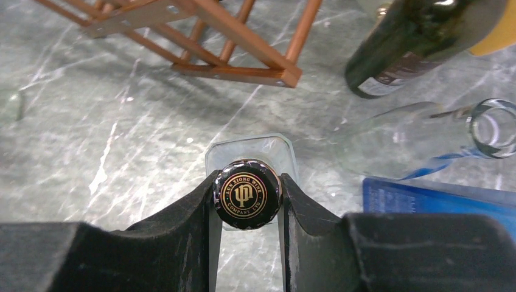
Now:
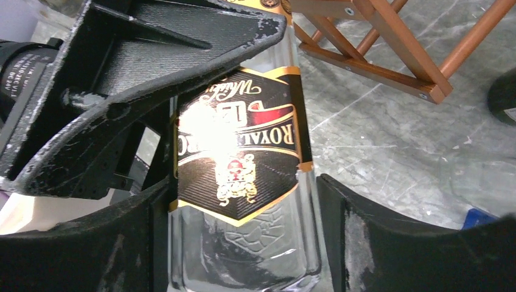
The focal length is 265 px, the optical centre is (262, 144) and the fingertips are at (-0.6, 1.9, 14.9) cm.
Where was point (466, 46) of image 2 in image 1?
[300, 33]
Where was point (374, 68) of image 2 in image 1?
[235, 69]
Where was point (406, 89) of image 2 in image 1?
[266, 82]
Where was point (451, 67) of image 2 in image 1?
[294, 52]
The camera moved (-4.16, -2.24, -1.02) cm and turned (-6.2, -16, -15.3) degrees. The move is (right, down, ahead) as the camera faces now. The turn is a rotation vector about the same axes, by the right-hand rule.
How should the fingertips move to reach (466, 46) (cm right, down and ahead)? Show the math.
Match in image 1: (300, 33)
Lens distortion: small
Corrected for the turn = (300, 33) rotated by (6.2, 16, 15.3) degrees = (423, 11)
Parallax in x = 423 − 466 = -43 px
Pixels from centre = 423 − 262 = 161 px
Depth = (focal length × move right − pixels from centre × move ahead) / parallax = (265 × (-4.16) − 161 × (-1.02)) / (-43) = (-1102.4 − (-164.22)) / (-43) = -938.18 / (-43) = 21.8 cm
Right of the camera ≈ 17.0 cm
Down from the camera ≈ -8.2 cm
Offset = (right, down, depth) − fingertips = (17.0, -8.2, 21.8) − (-0.6, 1.9, 14.9) = (17.6, -10.1, 6.9) cm
Between the fingers? no
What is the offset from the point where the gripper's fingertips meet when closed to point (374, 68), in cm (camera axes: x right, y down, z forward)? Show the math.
Match in image 1: (235, 69)
Lens distortion: small
Corrected for the turn = (235, 69) rotated by (6.2, 16, 15.3) degrees = (335, 40)
Parallax in x = 335 − 374 = -39 px
Pixels from centre = 335 − 262 = 73 px
Depth = (focal length × move right − pixels from centre × move ahead) / parallax = (265 × (-4.16) − 73 × (-1.02)) / (-39) = (-1102.4 − (-74.46)) / (-39) = -1027.94 / (-39) = 26.4 cm
Right of the camera = (x − centre x) × depth / focal length = (374 − 262) × 26.4 / 265 = 11.2 cm
Down from the camera = (y − centre y) × depth / focal length = (68 − 144) × 26.4 / 265 = -7.6 cm
Offset = (right, down, depth) − fingertips = (11.2, -7.6, 26.4) − (-0.6, 1.9, 14.9) = (11.8, -9.5, 11.5) cm
Between the fingers? no
